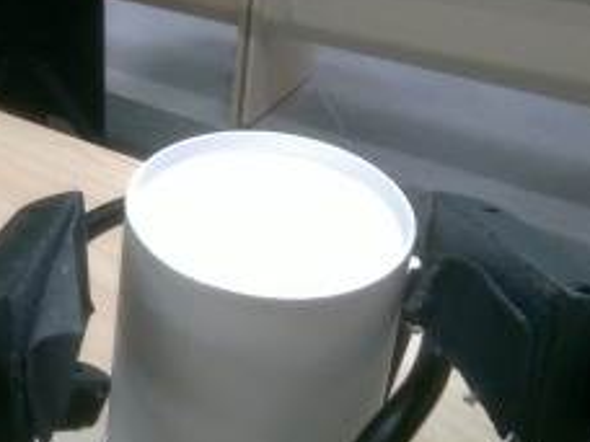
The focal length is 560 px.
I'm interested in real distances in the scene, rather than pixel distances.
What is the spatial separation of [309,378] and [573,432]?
34 millimetres

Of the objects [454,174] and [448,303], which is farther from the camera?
[454,174]

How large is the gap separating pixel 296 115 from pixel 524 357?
1.939m

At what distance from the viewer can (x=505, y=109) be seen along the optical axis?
7.354ft

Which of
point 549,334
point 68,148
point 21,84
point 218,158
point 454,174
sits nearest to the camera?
point 549,334

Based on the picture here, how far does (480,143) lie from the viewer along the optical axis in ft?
6.539

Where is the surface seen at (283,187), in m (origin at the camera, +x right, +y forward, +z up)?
(-0.003, 0.115, 0.007)

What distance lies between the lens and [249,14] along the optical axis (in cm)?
167.9

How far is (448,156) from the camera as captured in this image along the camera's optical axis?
188.7cm

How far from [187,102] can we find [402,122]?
765 millimetres

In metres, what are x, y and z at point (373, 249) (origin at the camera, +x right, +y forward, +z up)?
(0.012, 0.096, -0.005)

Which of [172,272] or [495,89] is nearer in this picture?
[172,272]

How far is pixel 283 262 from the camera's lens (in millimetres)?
90

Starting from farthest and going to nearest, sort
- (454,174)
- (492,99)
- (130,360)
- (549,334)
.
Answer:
(492,99) > (454,174) > (130,360) > (549,334)

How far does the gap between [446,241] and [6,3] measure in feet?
4.800

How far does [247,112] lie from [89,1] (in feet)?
2.354

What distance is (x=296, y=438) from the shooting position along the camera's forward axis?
9.4cm

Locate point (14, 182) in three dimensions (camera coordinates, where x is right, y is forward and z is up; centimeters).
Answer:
(-18.7, 35.0, 2.6)

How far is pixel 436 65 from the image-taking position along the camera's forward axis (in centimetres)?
154.5

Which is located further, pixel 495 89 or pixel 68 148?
pixel 495 89

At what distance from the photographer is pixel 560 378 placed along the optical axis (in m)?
0.076

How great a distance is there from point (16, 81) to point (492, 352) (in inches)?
61.01

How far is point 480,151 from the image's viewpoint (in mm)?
1948
